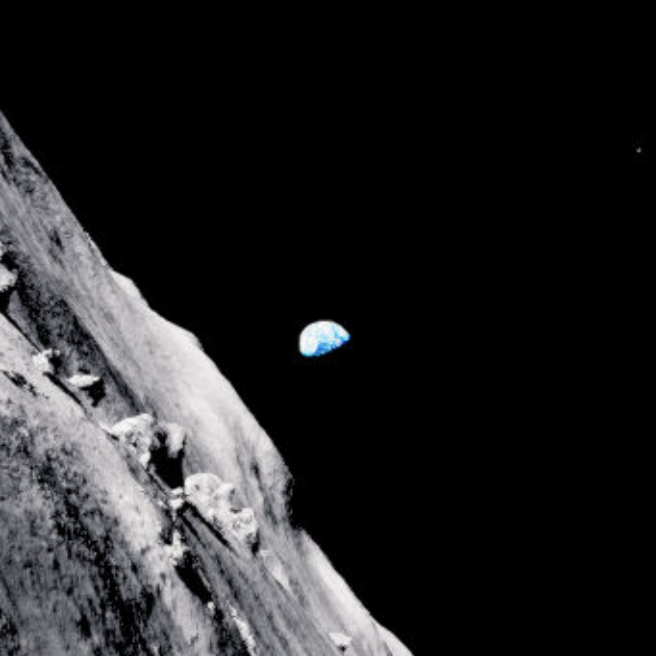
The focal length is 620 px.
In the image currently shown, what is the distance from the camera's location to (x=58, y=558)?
53.1 feet

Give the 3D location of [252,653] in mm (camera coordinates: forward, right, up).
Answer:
(37683, -5076, -21664)

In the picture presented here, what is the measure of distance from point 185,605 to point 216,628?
4.41 meters

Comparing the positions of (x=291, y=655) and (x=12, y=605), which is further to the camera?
(x=291, y=655)

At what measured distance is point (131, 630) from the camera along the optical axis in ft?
60.6

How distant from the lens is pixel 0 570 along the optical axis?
38.8 ft

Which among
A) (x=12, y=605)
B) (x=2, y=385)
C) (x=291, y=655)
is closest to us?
(x=12, y=605)

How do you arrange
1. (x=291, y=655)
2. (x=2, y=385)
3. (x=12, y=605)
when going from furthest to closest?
(x=291, y=655)
(x=2, y=385)
(x=12, y=605)

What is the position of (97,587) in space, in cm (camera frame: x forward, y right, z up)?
(1797, -730, -820)

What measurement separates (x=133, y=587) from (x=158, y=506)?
1824cm

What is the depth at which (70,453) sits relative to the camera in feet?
105

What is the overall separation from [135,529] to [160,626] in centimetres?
928

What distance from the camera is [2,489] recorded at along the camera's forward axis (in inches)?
635

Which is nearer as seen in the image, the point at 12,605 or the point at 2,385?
the point at 12,605

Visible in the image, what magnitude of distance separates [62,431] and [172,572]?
10.8 m

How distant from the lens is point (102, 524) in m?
26.2

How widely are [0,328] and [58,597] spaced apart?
45.1 m

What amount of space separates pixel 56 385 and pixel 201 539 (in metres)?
21.9

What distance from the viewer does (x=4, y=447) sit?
2010 centimetres

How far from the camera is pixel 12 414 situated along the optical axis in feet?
86.2

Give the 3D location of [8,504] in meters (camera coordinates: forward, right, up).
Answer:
(15.54, -8.56, -4.78)

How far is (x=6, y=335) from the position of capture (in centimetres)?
5204
